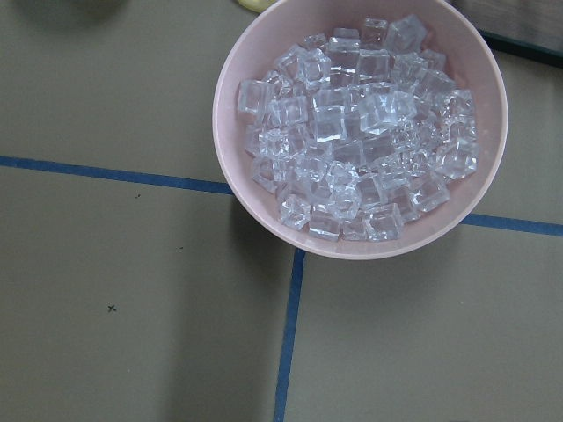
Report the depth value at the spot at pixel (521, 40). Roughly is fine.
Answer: about 15 inches
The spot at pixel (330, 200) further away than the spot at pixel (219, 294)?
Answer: no
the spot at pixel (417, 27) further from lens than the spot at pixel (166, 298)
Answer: no
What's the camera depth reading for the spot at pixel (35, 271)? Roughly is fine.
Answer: about 15 inches
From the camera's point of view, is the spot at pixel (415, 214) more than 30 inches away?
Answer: no
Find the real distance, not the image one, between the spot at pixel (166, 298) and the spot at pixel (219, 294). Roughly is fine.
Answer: about 2 inches
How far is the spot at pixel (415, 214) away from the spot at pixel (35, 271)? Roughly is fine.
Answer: about 14 inches
